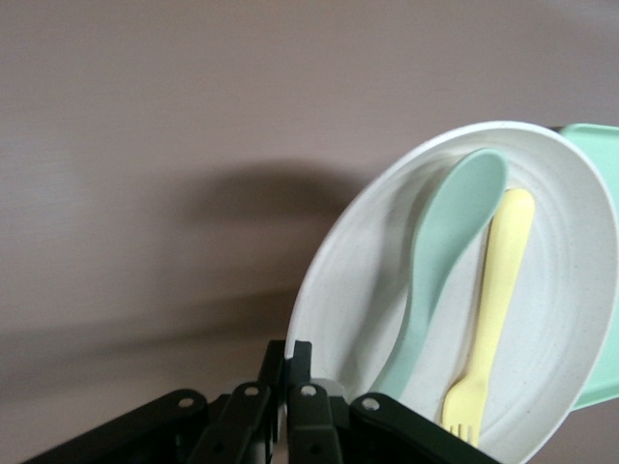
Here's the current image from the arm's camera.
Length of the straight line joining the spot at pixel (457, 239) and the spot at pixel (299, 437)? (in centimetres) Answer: 10.9cm
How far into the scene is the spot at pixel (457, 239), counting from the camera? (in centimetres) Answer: 16.3cm
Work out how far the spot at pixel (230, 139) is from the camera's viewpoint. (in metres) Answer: 0.224m
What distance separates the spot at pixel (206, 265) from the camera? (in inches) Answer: 8.8in
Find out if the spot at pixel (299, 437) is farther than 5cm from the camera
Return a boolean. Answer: true
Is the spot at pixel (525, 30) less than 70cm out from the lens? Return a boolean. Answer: true
